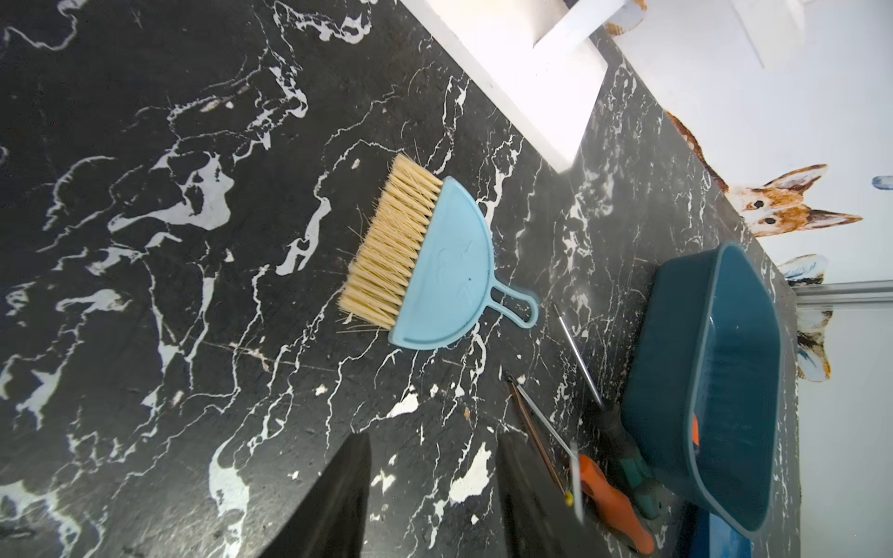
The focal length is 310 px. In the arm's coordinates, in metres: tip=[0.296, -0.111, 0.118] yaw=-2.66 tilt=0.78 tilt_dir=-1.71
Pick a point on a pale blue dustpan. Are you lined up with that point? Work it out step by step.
Pale blue dustpan: at (448, 297)
Going straight down, the gripper lands at: (347, 386)
Offset right in the image ≈ 0.068 m
Offset up in the image ≈ 0.052 m
Image right, in the arm's axes = (cos(yaw), sin(yaw)) = (cos(-2.66), sin(-2.66)) = (-0.886, -0.463)
Image up, in the arm's axes = (-sin(yaw), cos(yaw)) = (0.463, -0.886)
Move = offset right * image right + offset up * image up = 0.068 * (-0.886, -0.463) + 0.052 * (0.463, -0.886) = (-0.036, -0.078) m
Target = tip + move = (0.296, -0.111) + (-0.036, -0.078) = (0.260, -0.189) m
Length of the move = sqrt((-0.036)^2 + (-0.078)^2) = 0.086 m
Lined up (within 0.02 m)? 0.086 >= 0.02, so no
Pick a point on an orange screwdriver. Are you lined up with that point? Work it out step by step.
Orange screwdriver: at (618, 516)
Going straight down, the gripper lands at: (347, 386)
Offset right in the image ≈ 0.218 m
Offset up in the image ≈ -0.113 m
Image right, in the arm's axes = (cos(yaw), sin(yaw)) = (cos(-2.66), sin(-2.66)) = (-0.886, -0.463)
Image up, in the arm's axes = (-sin(yaw), cos(yaw)) = (0.463, -0.886)
Move = offset right * image right + offset up * image up = 0.218 * (-0.886, -0.463) + (-0.113) * (0.463, -0.886) = (-0.245, -0.001) m
Target = tip + move = (0.296, -0.111) + (-0.245, -0.001) = (0.051, -0.112) m
Length of the move = sqrt((-0.245)^2 + (-0.001)^2) = 0.245 m
Lined up (within 0.02 m)? 0.245 >= 0.02, so no
